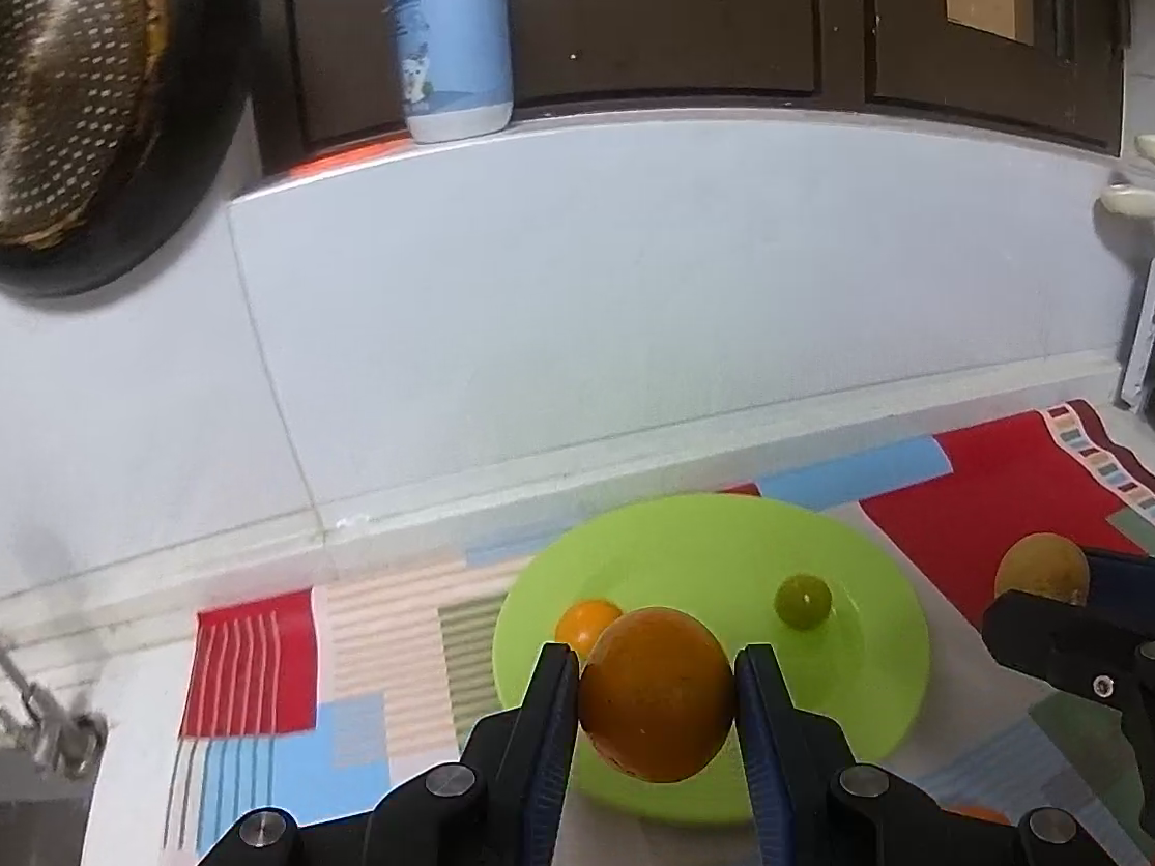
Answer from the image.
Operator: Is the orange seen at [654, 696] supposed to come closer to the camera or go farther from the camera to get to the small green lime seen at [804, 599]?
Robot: Farther
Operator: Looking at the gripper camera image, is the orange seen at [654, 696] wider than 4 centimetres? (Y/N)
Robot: N
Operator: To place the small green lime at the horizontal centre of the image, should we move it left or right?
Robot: Left
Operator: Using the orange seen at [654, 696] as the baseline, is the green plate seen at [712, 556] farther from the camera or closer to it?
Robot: Farther
